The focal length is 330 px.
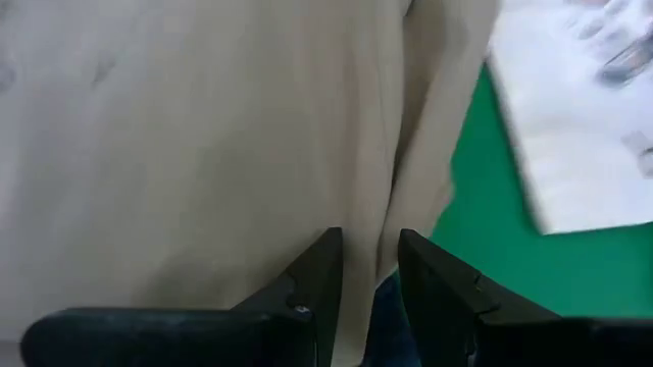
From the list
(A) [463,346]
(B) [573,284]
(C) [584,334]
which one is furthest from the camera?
(B) [573,284]

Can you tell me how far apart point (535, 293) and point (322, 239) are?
17.0cm

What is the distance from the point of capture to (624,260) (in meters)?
0.20

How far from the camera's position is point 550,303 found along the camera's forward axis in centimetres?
19.6

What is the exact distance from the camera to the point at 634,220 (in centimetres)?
20.6

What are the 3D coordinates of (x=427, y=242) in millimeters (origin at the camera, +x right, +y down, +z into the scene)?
(28, 16, 94)

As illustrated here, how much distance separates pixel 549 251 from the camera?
0.669ft

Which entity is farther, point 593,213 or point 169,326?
point 593,213

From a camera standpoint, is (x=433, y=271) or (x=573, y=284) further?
(x=573, y=284)

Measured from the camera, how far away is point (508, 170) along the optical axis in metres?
0.22

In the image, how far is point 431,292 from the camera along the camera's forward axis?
75 millimetres

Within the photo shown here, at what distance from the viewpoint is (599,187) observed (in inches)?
8.34

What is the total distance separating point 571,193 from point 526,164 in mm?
33

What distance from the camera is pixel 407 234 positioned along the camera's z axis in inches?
3.92

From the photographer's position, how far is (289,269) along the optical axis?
0.247ft

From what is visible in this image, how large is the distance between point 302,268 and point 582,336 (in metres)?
0.05

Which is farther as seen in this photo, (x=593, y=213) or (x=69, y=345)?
(x=593, y=213)

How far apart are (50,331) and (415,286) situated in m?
0.07

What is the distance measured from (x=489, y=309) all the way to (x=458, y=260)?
0.02 meters

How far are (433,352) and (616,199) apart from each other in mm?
212

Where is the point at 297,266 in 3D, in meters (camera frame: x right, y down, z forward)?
(-0.007, 0.018, 0.076)

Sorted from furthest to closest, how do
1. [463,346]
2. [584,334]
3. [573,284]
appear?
[573,284] → [463,346] → [584,334]

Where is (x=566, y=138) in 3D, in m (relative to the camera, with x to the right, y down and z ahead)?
(0.160, -0.033, 0.221)
